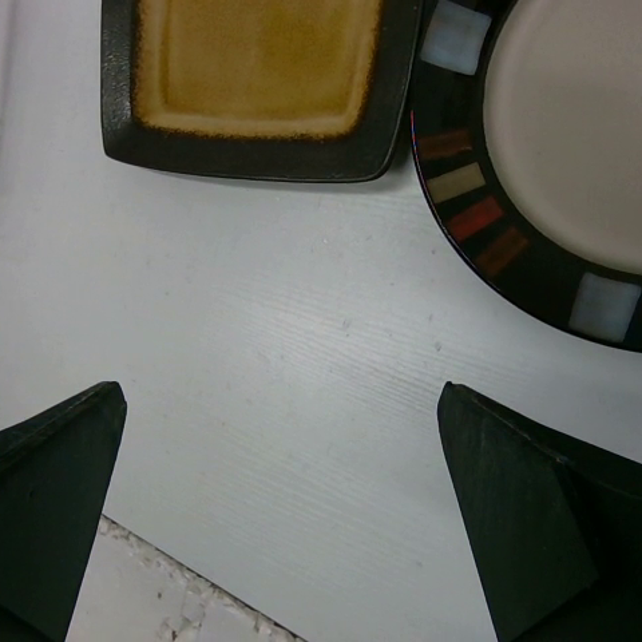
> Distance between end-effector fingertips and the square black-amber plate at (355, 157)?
162 mm
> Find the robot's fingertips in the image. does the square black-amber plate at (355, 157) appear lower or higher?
higher
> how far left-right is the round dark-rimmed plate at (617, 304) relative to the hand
right 148 mm
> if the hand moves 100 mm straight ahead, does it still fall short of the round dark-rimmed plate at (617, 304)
no
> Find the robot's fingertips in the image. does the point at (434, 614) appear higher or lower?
lower
